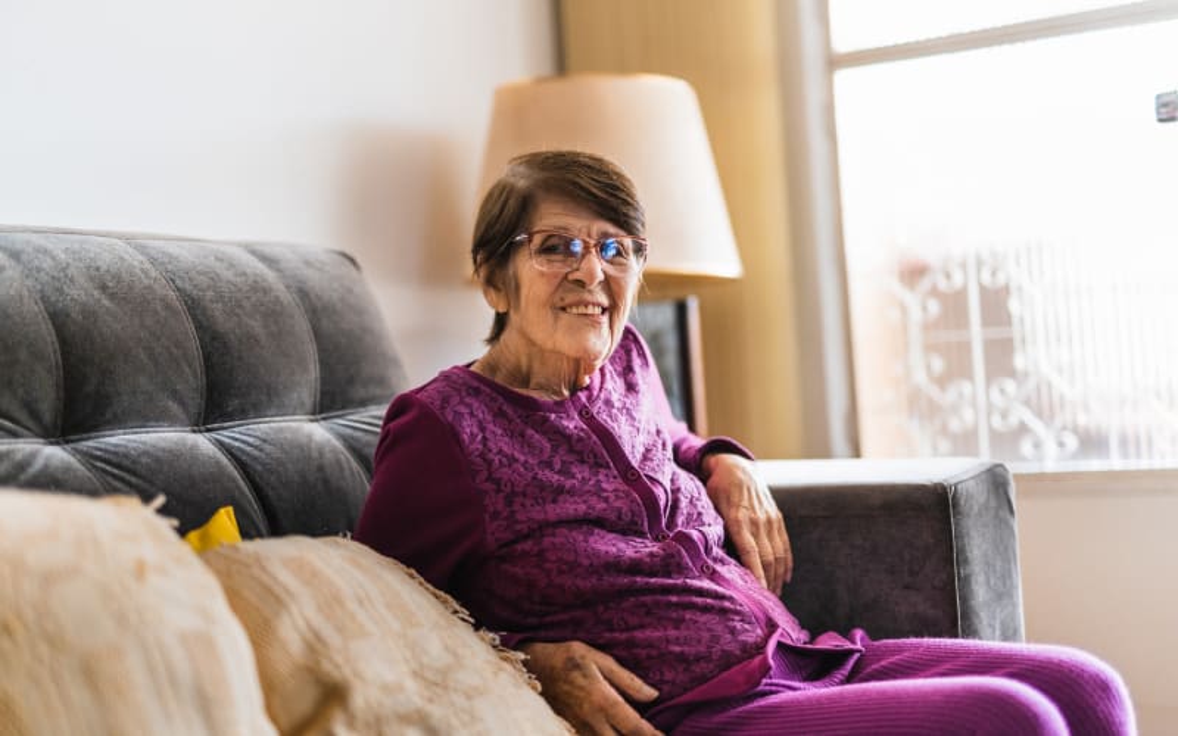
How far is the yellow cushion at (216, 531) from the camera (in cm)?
133.8
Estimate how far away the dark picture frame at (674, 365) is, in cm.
268.8
